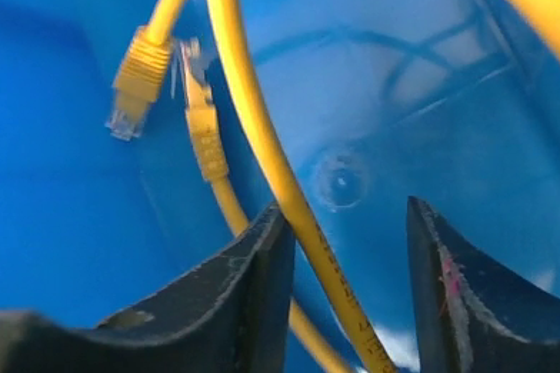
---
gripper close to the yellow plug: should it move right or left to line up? left
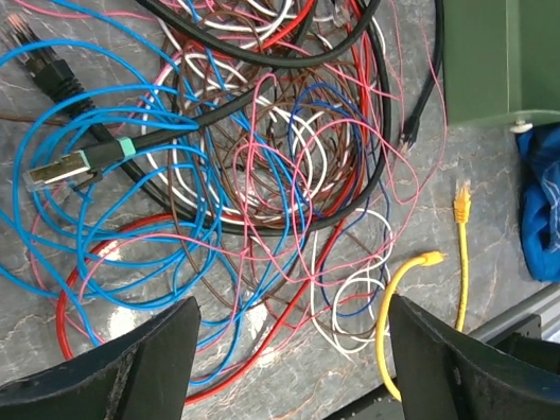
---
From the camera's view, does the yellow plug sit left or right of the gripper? right
